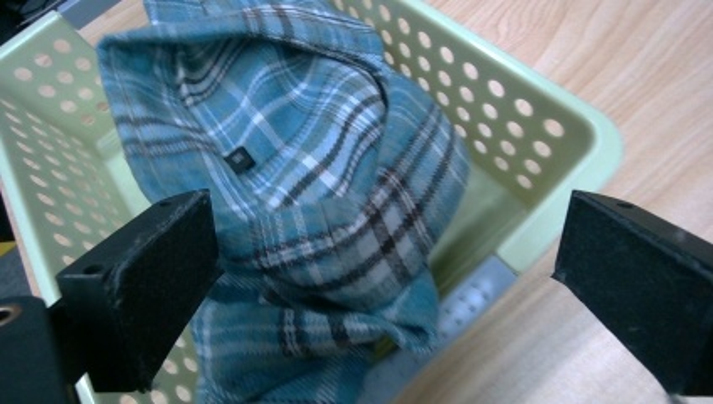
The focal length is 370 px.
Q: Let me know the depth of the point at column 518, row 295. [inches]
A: 7.5 in
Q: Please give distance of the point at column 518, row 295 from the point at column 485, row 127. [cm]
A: 8.9 cm
